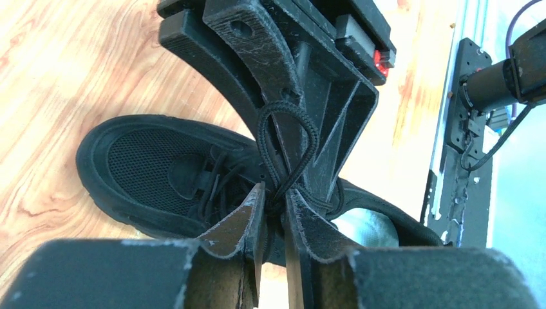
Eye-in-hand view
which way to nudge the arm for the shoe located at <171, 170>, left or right Relative to my fingers, the shoe located at <171, 170> is on my left.
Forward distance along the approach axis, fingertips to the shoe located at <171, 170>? The forward offset of the shoe located at <171, 170> from the gripper's fingertips along the tool axis is 0.024 m.
